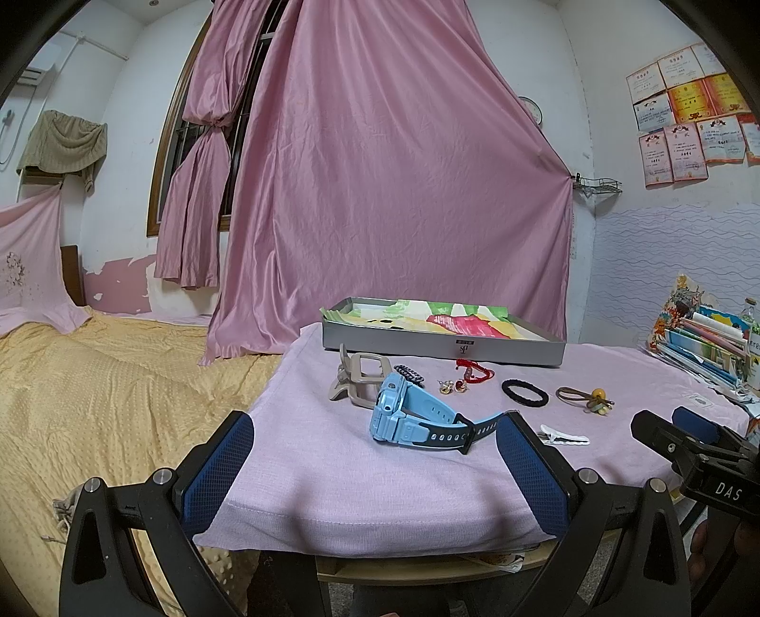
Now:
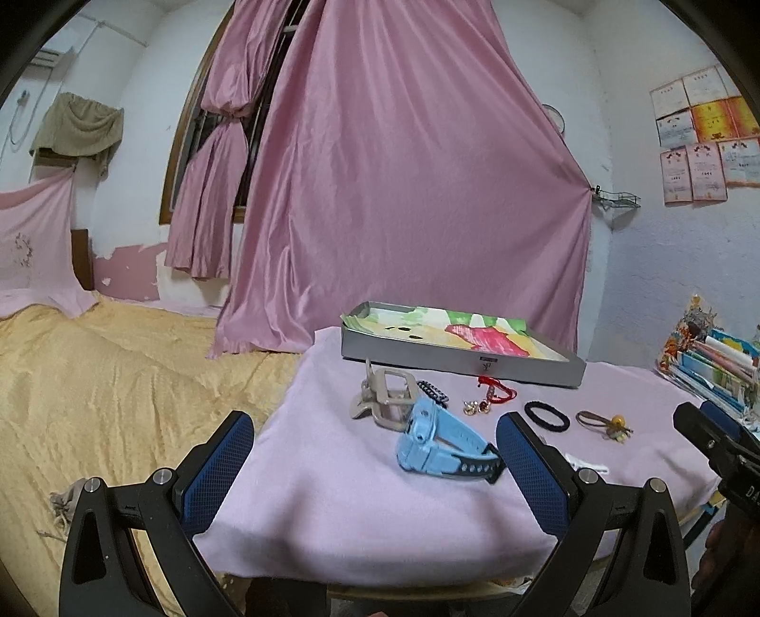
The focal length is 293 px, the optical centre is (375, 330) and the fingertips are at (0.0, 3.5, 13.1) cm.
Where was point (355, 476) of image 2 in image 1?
[331, 449]
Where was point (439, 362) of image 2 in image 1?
[417, 348]
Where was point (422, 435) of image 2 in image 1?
[389, 406]
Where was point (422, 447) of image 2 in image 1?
[390, 417]
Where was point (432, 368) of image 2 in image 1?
[411, 354]
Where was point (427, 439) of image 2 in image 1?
[395, 410]
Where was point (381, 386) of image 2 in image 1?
[355, 367]
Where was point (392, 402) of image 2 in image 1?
[365, 381]
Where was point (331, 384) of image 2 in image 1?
[312, 373]
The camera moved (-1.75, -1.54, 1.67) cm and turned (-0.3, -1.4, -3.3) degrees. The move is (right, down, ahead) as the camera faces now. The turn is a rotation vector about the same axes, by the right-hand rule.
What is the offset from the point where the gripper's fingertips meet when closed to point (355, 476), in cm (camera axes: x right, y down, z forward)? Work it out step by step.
Match in image 1: (331, 449)
Lens distortion: too large to triangulate
Depth ≈ 17.1 cm
Right of the camera ≈ -1.3 cm
Down from the camera ≈ 9.3 cm
From the fingertips = (right, down, depth) - fingertips = (-1.3, 9.3, 17.1) - (0.0, 3.5, 13.1) = (-1.3, 5.8, 4.0) cm
Is that point where the fingertips would close? no
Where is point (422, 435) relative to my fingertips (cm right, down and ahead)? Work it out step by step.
Match in image 1: (389, 406)
Lens distortion: too large to triangulate
Depth ≈ 17.3 cm
Right of the camera ≈ 2.9 cm
Down from the camera ≈ 6.5 cm
From the fingertips = (right, down, depth) - fingertips = (2.9, 6.5, 17.3) - (0.0, 3.5, 13.1) = (2.9, 3.0, 4.2) cm
Is that point where the fingertips would close? no
